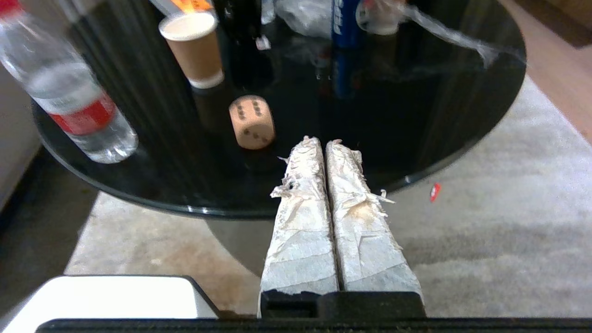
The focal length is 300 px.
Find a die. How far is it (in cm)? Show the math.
Location: (249, 110)
Edges: (245, 95), (259, 148)
Span in the image = √((259 − 245)² + (148 − 95)²) = 55 px
True span ≈ 7.3 cm
Distance = focal length × true span ÷ span in the image = 300 × 7.3 ÷ 55 = 39.8 cm
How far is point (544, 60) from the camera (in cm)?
117.6
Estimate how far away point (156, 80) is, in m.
0.527
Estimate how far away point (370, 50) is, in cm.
53.7
